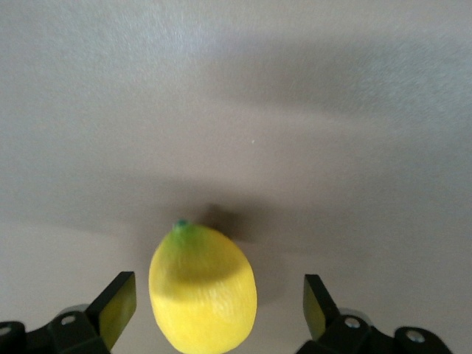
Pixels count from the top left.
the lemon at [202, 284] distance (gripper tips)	1.3in.
